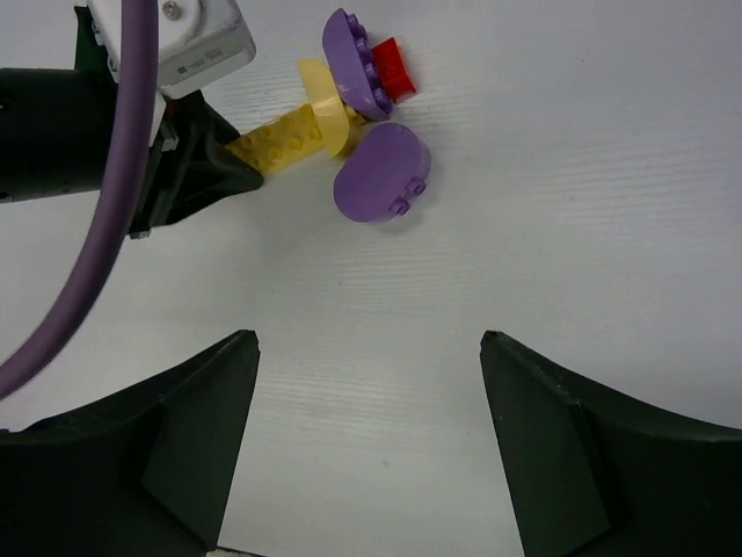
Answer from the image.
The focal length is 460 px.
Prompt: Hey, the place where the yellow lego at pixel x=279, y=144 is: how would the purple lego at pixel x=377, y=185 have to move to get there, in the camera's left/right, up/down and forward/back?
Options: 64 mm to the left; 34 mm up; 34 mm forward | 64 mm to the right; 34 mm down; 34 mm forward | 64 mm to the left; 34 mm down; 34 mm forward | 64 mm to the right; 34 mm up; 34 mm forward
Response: 64 mm to the left; 34 mm up; 34 mm forward

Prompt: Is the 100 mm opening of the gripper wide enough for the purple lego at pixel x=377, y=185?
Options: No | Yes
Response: Yes

